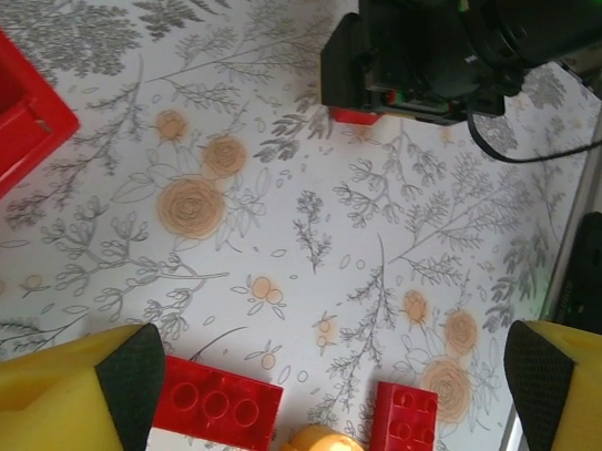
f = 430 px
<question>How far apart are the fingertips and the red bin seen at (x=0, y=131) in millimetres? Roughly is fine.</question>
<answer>197 millimeters</answer>
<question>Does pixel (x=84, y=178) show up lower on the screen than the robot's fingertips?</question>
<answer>no</answer>
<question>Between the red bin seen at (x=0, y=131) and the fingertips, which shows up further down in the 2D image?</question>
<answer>the fingertips</answer>
